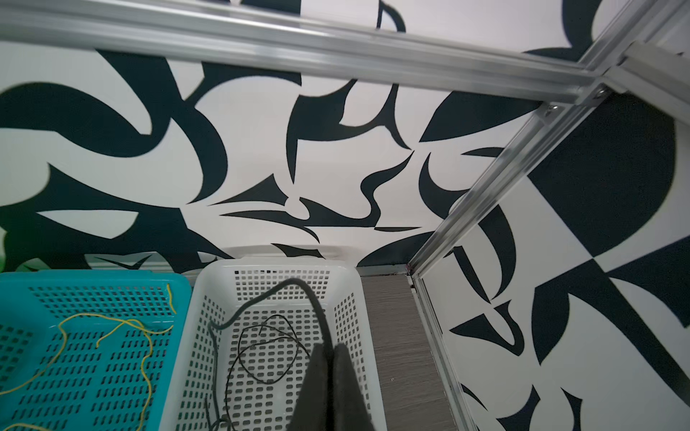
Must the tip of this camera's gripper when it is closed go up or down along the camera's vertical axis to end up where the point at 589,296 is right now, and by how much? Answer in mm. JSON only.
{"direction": "down", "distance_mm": 39}

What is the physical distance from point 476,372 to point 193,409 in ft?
1.558

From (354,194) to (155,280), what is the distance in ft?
1.049

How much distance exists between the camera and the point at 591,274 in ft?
0.958

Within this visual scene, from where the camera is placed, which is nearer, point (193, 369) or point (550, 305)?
point (193, 369)

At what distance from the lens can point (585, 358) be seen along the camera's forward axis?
29.8 centimetres

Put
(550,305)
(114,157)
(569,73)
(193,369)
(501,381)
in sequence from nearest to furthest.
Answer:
(569,73), (114,157), (193,369), (550,305), (501,381)

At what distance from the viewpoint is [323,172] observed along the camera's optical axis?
0.344 meters

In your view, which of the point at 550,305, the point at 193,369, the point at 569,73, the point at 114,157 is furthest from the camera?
the point at 550,305

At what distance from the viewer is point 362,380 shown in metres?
0.073

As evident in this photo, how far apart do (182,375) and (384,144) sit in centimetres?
36.8

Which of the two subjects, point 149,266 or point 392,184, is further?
point 149,266

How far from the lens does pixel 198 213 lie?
1.199 feet

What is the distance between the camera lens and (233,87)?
0.243 m

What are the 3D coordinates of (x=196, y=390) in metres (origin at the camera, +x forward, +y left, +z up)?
(0.315, 0.176, -0.210)

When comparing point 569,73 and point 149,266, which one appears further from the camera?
point 149,266

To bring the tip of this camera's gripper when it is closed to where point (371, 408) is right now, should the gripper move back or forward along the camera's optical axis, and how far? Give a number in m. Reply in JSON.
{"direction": "back", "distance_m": 0.033}

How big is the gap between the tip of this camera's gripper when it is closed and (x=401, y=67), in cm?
22.9

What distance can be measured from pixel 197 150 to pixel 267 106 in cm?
10.2

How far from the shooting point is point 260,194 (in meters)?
0.357

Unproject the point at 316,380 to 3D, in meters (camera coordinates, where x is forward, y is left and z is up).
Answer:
(0.073, 0.005, -0.046)

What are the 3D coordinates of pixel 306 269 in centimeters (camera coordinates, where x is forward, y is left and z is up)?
(41.8, 4.4, -8.5)

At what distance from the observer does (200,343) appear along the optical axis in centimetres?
33.2

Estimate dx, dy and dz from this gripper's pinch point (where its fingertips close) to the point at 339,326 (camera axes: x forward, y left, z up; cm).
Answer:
(34.1, -1.2, -13.3)

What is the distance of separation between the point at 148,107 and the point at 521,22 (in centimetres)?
37.4

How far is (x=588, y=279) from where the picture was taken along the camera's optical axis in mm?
295

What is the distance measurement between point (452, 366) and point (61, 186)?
705mm
